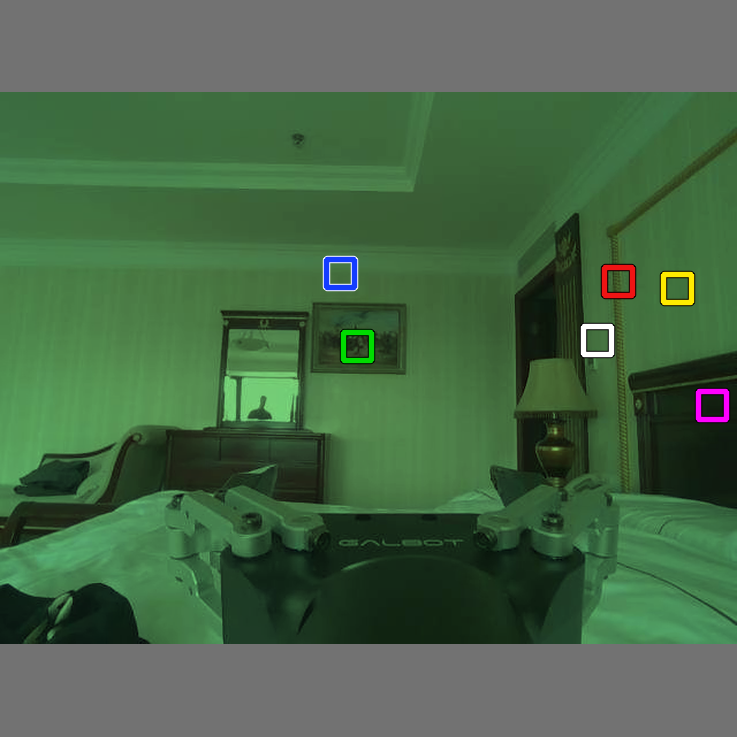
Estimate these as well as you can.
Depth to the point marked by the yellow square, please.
186 centimetres
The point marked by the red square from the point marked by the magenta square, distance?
91 centimetres
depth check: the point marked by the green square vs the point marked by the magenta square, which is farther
the point marked by the green square
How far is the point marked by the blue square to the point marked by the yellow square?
262 centimetres
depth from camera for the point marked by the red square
229 centimetres
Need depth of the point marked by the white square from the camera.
250 centimetres
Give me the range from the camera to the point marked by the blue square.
394 centimetres
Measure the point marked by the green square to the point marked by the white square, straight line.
191 centimetres
